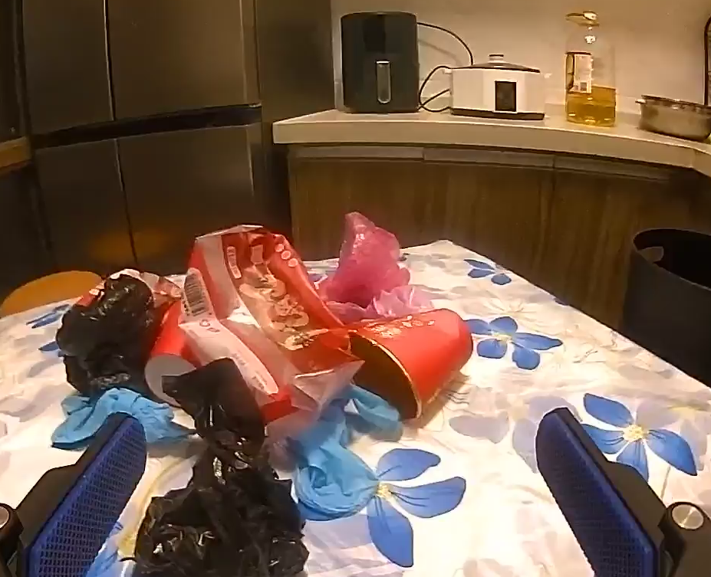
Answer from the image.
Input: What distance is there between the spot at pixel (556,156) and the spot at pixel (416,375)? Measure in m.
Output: Best guess: 0.823 m.
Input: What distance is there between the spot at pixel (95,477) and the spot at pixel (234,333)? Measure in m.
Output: Best guess: 0.234 m.
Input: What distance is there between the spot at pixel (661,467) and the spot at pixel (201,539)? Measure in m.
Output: Best guess: 0.301 m.
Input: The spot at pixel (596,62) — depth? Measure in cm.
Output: Roughly 111.5 cm from the viewpoint.
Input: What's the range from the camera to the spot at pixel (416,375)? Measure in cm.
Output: About 31.8 cm.
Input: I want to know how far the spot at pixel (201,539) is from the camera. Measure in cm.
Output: I'd estimate 18.3 cm.
